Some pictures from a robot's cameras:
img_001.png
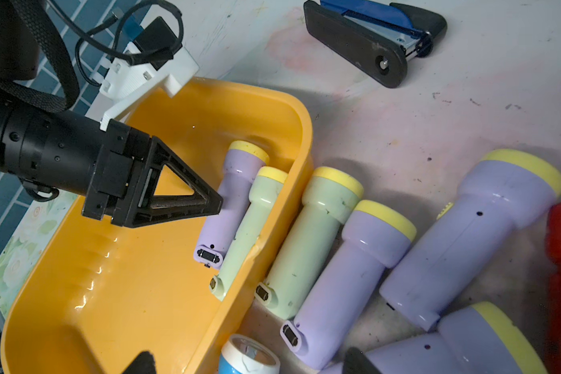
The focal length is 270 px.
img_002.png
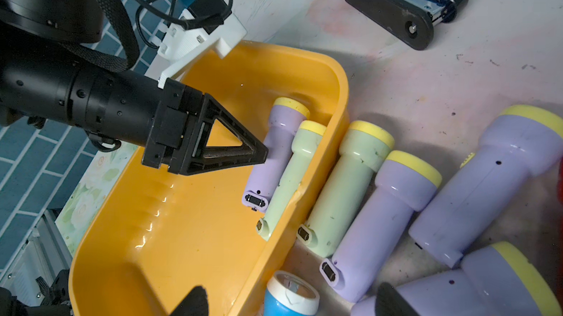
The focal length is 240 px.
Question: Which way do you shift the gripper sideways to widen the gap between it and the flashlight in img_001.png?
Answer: Left

